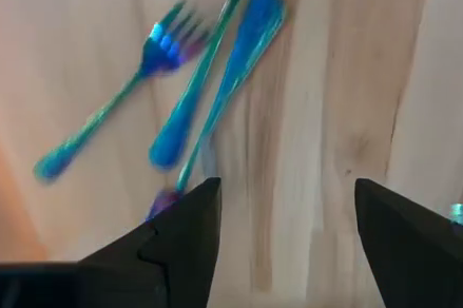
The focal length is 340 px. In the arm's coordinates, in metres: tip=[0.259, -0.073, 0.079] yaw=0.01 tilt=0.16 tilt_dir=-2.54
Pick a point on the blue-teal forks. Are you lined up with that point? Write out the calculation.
Blue-teal forks: at (164, 50)
Spot straight below the gripper: (298, 98)
Offset right in the image ≈ -0.075 m
Offset up in the image ≈ 0.026 m
Image right, in the arm's axes = (cos(yaw), sin(yaw)) = (cos(0.01), sin(0.01)) = (1.000, 0.010)
Image up, in the arm's axes = (-sin(yaw), cos(yaw)) = (-0.010, 1.000)
Move = offset right · image right + offset up · image up = -0.075 · (1.000, 0.010) + 0.026 · (-0.010, 1.000) = (-0.075, 0.025) m
Goal = tip + move = (0.259, -0.073) + (-0.075, 0.025) = (0.184, -0.048) m
Distance to move = √((-0.075)² + 0.025²) = 0.079 m
Lined up (within 0.02 m)? 0.079 ≥ 0.02, so no
